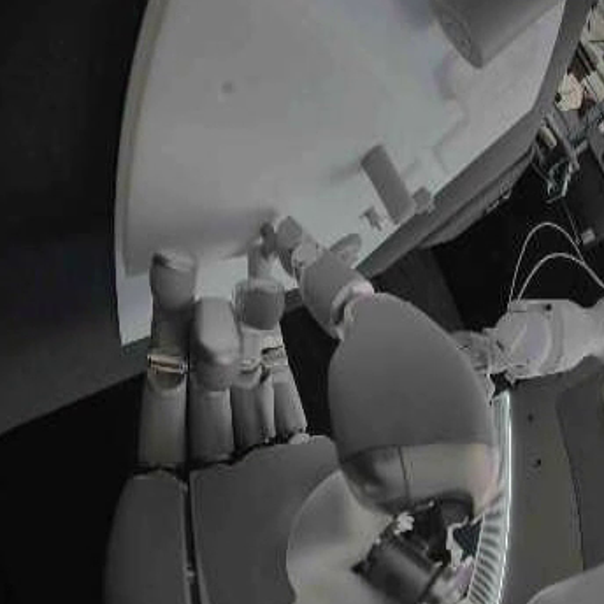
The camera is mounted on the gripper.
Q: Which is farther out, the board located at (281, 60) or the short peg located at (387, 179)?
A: The short peg.
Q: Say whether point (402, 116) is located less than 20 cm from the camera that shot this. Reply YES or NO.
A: YES.
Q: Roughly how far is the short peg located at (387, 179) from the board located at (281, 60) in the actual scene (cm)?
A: 8 cm.
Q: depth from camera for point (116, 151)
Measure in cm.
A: 7 cm.
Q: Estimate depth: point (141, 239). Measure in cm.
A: 8 cm.
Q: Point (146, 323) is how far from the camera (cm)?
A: 17 cm.
